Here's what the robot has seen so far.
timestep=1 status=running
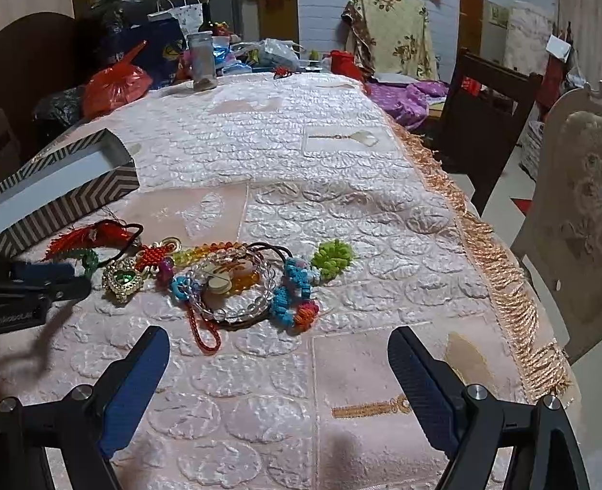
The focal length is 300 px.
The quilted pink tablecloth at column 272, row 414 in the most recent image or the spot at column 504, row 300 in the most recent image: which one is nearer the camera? the quilted pink tablecloth at column 272, row 414 in the most recent image
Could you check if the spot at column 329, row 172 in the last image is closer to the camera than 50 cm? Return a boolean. true
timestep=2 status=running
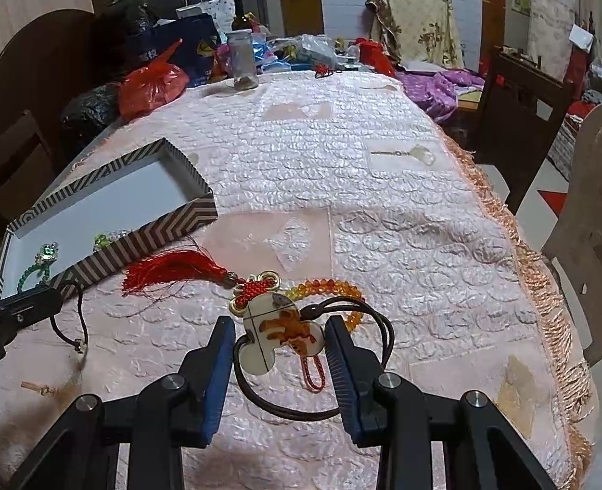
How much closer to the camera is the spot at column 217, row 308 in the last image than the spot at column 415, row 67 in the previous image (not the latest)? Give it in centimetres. 223.2 cm
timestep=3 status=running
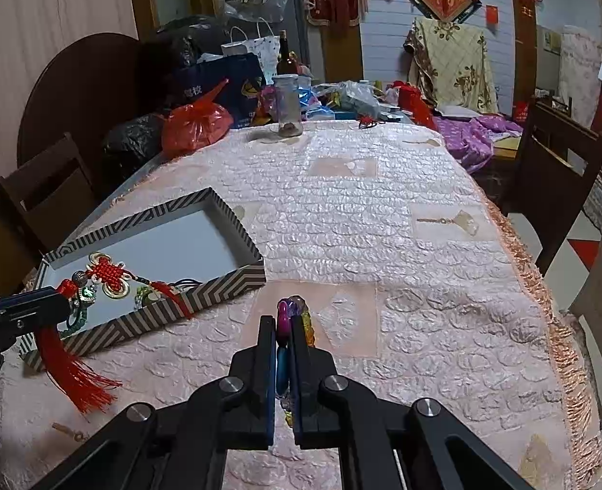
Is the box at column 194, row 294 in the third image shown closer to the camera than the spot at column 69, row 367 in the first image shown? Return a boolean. false
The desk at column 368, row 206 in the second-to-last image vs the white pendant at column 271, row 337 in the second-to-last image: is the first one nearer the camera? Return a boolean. false
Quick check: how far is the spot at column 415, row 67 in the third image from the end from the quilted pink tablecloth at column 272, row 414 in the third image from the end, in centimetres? approx. 325.0 cm
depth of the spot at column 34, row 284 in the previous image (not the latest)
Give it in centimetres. approx. 26.8 cm
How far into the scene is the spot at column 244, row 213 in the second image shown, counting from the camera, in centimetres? approx. 33.9 cm
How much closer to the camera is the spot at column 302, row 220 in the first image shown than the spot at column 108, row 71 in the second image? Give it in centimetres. 84.8 cm
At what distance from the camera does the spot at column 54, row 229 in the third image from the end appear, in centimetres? approx. 25.3 cm
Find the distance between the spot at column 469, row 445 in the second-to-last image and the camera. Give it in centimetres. approx. 5.3 cm
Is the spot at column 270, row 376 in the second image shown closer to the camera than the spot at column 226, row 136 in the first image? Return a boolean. true
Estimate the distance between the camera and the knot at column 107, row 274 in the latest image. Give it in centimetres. approx. 17.9 cm
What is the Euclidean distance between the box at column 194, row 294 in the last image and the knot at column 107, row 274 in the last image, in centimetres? approx. 12.3 cm
